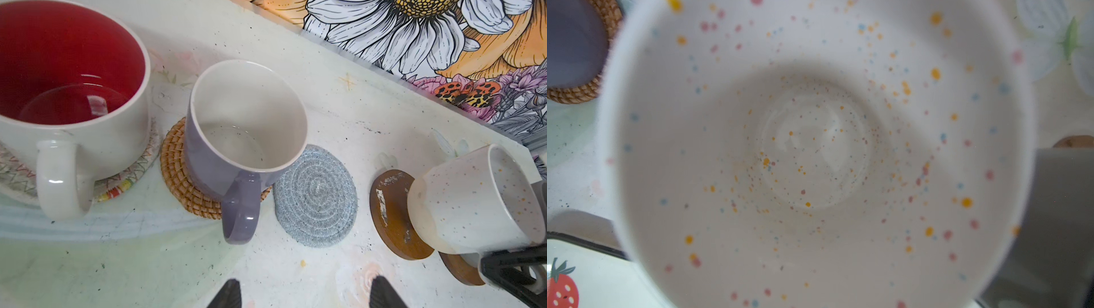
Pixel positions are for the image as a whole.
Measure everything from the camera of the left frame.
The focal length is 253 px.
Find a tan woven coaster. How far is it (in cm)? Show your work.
Position in the image: (174, 169)
Opposite edges: (168, 133), (202, 216)
Size in pixels = sqrt((202 - 168)^2 + (216 - 133)^2) = 90 px
Actual size: about 7.9 cm
Depth = focal length * actual size / size in pixels = 253 * 7.9 / 90 = 22.2 cm
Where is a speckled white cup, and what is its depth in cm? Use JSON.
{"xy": [475, 202], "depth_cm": 22.4}
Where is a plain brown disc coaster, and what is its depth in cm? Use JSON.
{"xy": [392, 213], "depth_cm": 31.5}
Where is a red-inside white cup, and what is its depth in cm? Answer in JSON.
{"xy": [48, 88], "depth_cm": 18.8}
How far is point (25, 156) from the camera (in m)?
0.147
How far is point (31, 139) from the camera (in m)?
0.127
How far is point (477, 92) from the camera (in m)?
0.563
